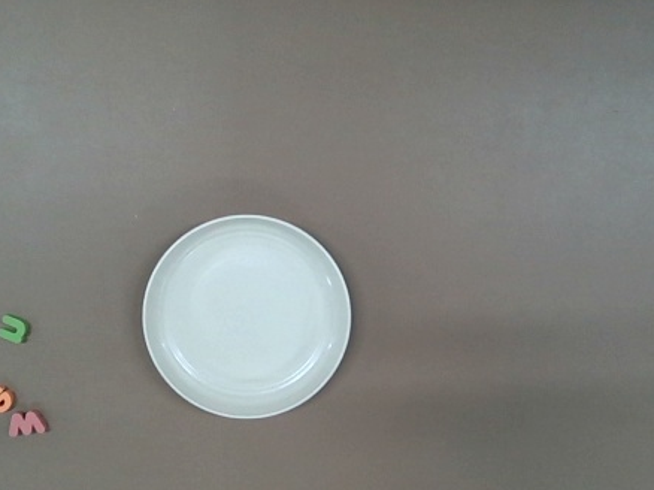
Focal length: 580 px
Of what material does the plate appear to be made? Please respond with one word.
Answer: Ceramic
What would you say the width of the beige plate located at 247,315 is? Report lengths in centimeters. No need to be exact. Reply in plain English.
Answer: Close to 20 centimetres.
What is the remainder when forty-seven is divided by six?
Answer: A remainder of five
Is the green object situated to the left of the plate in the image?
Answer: Yes, the green object is situated to the left of the plate.
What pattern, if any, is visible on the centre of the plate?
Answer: None; it is plain
